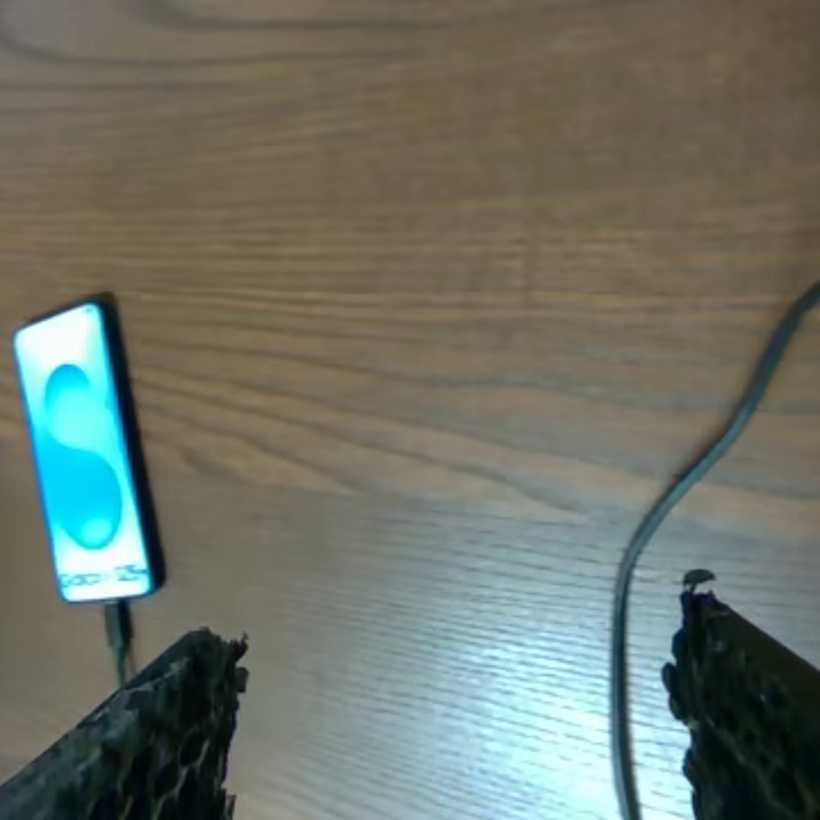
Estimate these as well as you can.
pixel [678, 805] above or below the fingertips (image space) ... below
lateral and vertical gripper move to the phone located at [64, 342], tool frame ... 19.7 cm left / 6.3 cm down
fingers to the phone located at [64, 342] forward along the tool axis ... 30.3 cm
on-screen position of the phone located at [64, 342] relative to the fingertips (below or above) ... above
